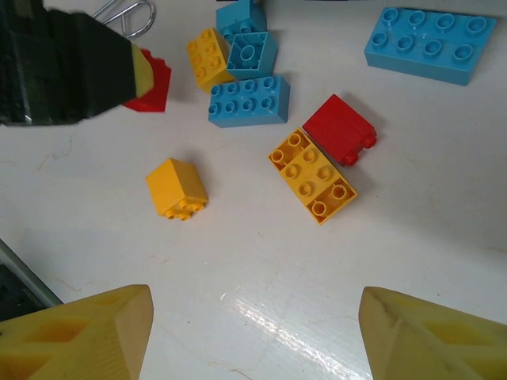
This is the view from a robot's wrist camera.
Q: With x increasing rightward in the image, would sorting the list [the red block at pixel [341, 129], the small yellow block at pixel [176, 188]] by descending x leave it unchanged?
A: yes
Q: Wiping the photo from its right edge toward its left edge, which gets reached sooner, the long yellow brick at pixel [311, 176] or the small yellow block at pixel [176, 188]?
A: the long yellow brick
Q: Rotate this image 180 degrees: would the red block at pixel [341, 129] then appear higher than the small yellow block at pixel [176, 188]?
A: no
